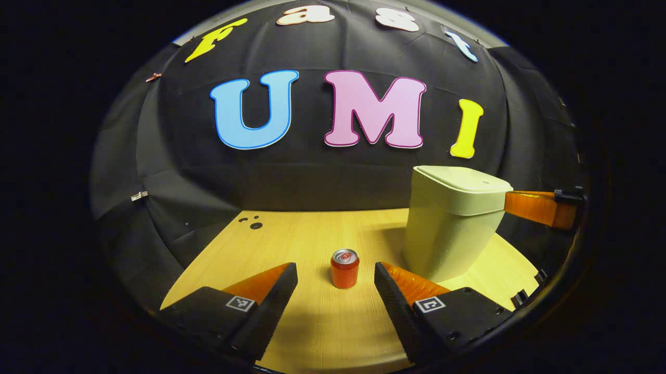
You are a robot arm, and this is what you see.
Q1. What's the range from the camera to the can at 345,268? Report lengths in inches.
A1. 11.8 in

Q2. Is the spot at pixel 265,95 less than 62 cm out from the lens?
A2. Yes

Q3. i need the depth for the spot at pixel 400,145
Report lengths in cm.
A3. 52.5 cm

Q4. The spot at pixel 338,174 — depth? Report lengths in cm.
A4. 60.1 cm

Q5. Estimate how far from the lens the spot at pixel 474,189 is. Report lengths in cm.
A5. 17.3 cm

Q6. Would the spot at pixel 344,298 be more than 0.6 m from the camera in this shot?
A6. No

